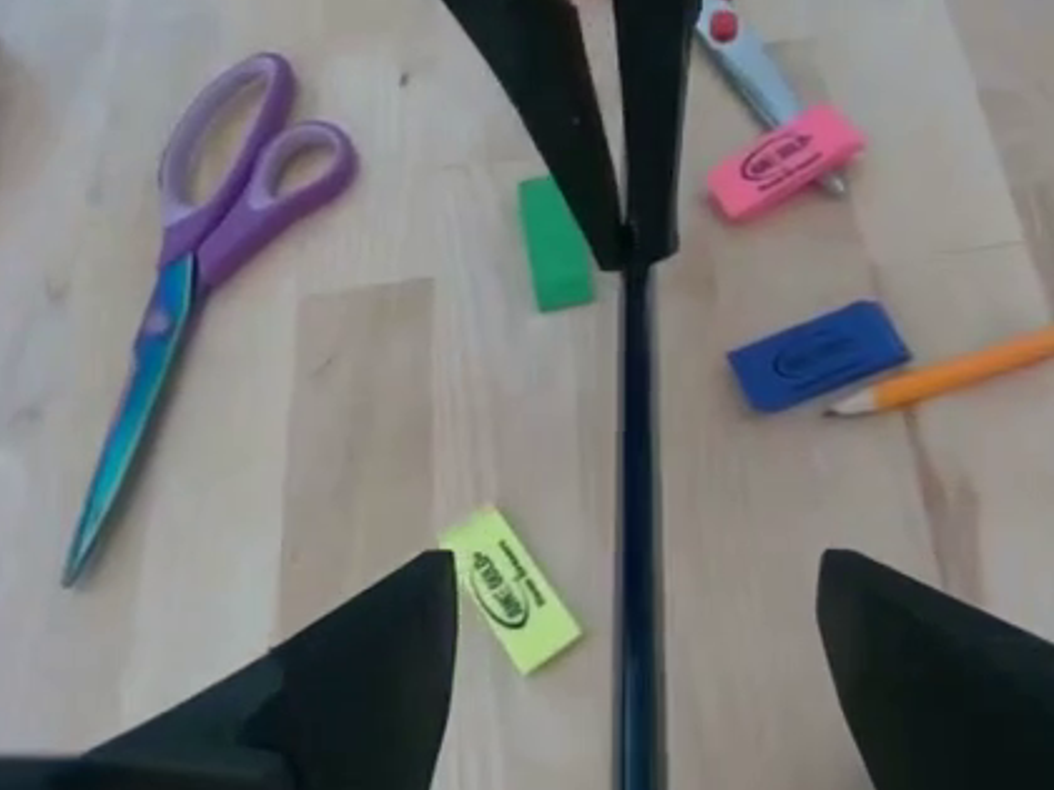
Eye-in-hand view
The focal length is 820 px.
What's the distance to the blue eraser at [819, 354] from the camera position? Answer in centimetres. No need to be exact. 23 centimetres.
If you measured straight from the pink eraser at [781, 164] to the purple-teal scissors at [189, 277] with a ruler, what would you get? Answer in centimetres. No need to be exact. 20 centimetres.
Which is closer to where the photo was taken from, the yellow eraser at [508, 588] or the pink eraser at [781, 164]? The yellow eraser.
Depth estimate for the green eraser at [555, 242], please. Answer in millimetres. 267 millimetres.
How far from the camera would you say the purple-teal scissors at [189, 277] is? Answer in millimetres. 281 millimetres.
